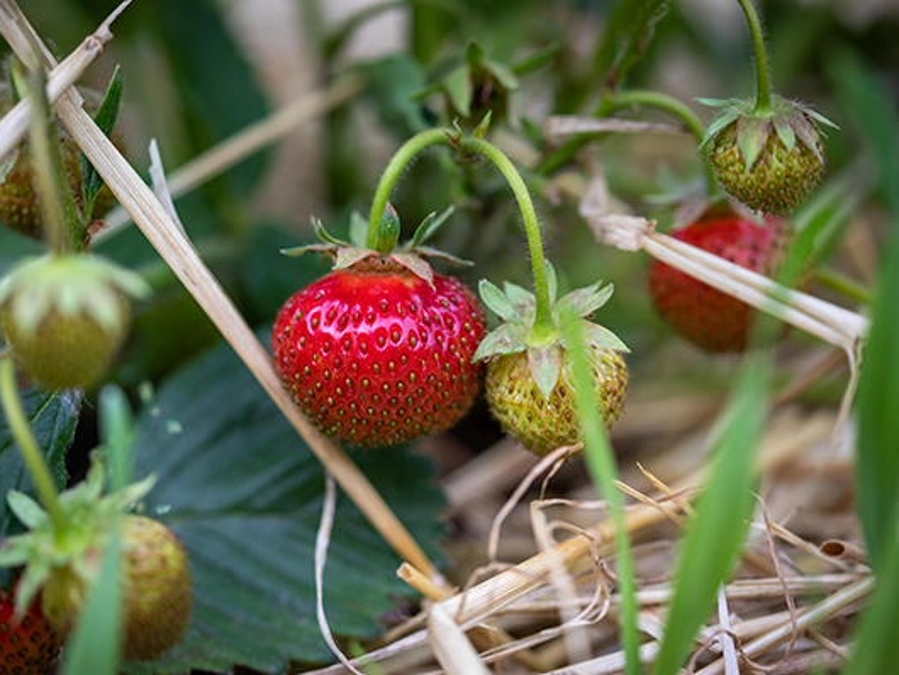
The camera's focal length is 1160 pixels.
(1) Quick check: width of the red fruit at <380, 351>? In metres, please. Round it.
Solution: 0.03 metres
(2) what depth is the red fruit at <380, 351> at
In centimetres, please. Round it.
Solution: 16 centimetres
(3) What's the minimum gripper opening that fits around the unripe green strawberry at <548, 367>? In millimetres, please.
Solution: 20 millimetres
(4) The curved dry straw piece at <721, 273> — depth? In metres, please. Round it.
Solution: 0.19 metres
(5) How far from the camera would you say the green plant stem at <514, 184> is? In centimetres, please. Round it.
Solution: 16 centimetres
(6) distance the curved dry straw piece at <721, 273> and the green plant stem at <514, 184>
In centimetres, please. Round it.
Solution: 5 centimetres
